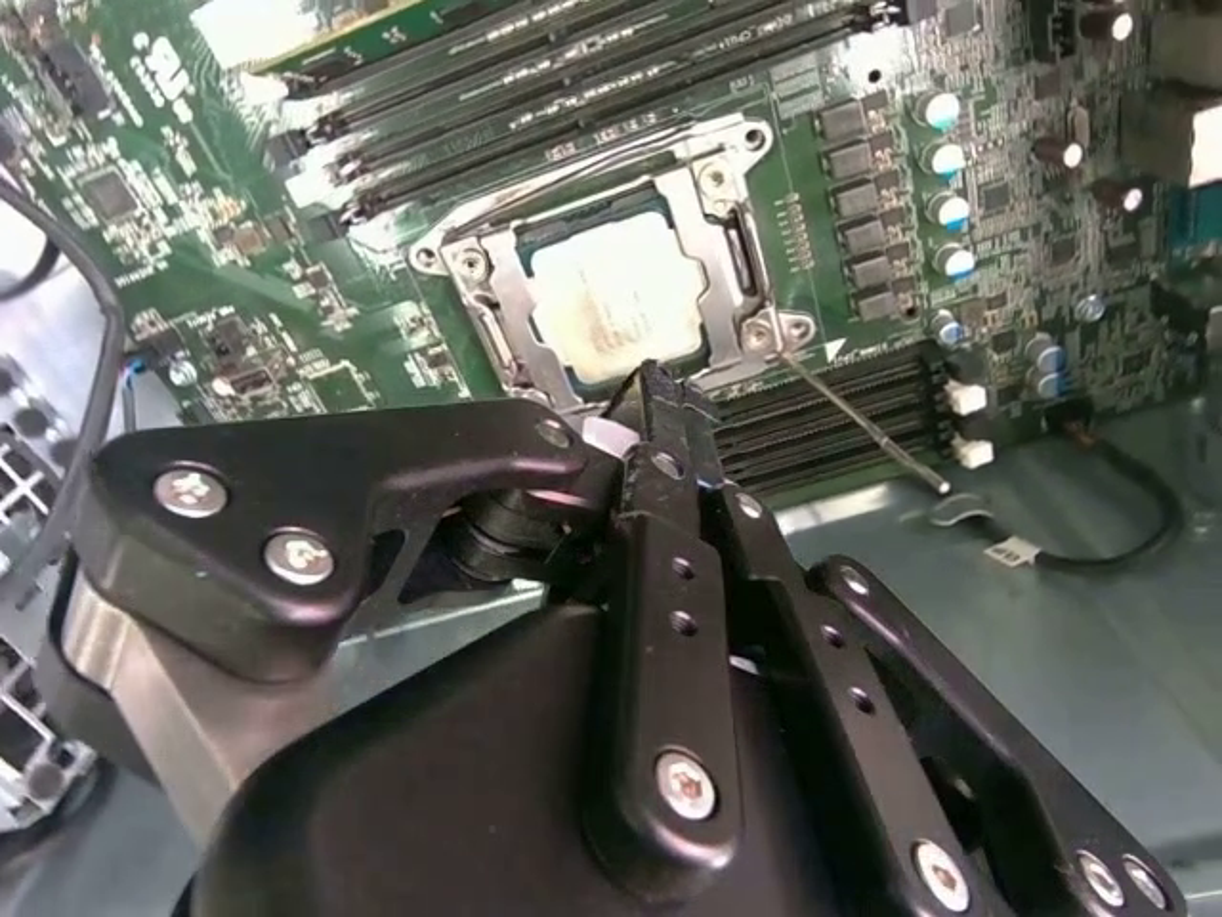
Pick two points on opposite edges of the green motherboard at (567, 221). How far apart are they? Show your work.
True size ≈ 30.1 cm
Edges: (71, 221), (1165, 221)
Size in the image = 1165 − 71 = 1094 px
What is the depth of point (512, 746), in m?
0.066
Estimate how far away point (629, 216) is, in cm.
19.9
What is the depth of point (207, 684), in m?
0.066
